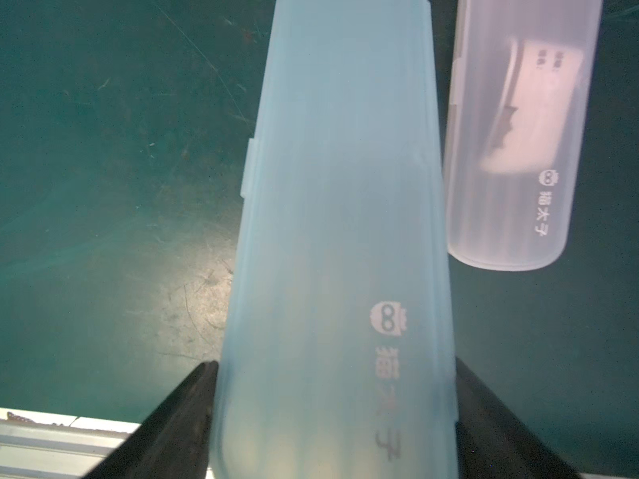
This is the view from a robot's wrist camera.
Point (43, 371) sits 226 mm from the camera.
Seen from the camera, point (108, 364) lies at a depth of 221 mm.
Along the camera's viewing axis, point (1, 448) is 239 mm out.
The Euclidean distance from point (331, 66) to point (74, 306) measures 257 mm.
The distance from the camera to point (237, 271) is 96 mm.
The distance between the lens and point (74, 306) is 216 mm.
